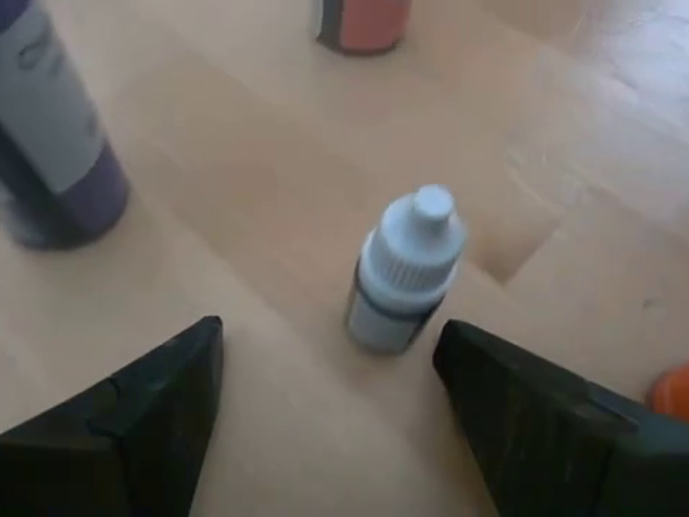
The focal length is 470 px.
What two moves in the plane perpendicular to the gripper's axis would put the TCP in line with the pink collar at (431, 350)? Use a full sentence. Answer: I can't tell, because I don't see any pink collar.
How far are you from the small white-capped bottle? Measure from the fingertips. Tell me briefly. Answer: I estimate 1.8 inches.
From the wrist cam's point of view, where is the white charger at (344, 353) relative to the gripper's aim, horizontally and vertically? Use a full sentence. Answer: I can't tell, because I don't see any white charger.
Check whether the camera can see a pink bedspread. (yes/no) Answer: No
